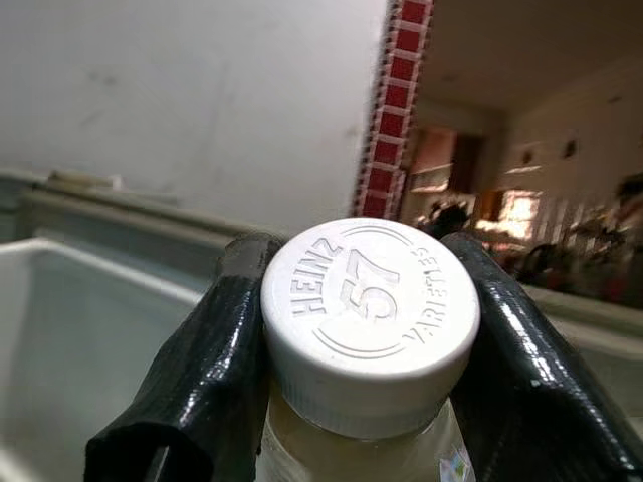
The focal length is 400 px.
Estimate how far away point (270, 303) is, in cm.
6.5
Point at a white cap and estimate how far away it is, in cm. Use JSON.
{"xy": [372, 311], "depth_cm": 6.4}
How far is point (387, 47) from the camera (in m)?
0.694
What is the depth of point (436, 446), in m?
0.078
